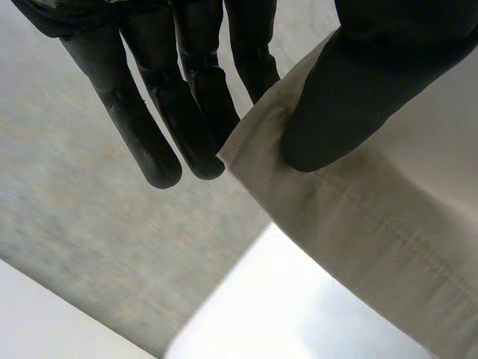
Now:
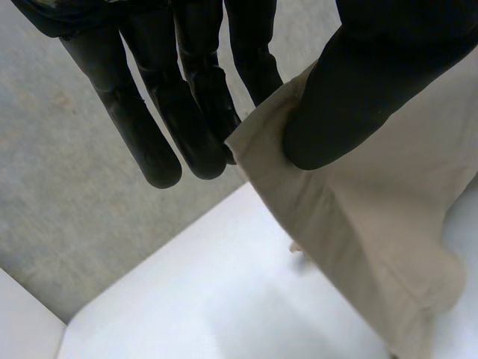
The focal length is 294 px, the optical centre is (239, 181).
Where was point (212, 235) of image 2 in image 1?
[283, 248]
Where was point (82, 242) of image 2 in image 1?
[157, 279]
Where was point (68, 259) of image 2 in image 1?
[148, 298]
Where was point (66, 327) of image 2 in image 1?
out of view
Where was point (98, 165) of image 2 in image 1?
[155, 202]
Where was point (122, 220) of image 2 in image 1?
[189, 250]
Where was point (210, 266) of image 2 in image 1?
[292, 284]
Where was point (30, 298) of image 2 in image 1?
[124, 341]
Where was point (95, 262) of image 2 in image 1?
[174, 296]
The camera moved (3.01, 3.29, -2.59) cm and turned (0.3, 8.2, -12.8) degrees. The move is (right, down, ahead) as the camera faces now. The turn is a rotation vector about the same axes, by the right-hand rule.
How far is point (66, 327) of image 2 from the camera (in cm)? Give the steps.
In image 1: out of view, so can't triangulate
Estimated depth ≈ 66.8 cm
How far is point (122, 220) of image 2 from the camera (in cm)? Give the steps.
In image 1: (189, 250)
Lens distortion: small
Corrected for the turn = (189, 250) rotated by (-0.3, -8.2, 12.8) degrees = (130, 236)
Parallax in y = 236 - 220 = 16 px
Pixels from centre = 236 - 181 = 55 px
Depth = (focal length × move down - pixels from centre × move ahead) / parallax = (294 × 3.29 - 55 × (-2.59)) / 16 = (967.26 - (-142.45)) / 16 = 1109.71 / 16 = 69.4 cm
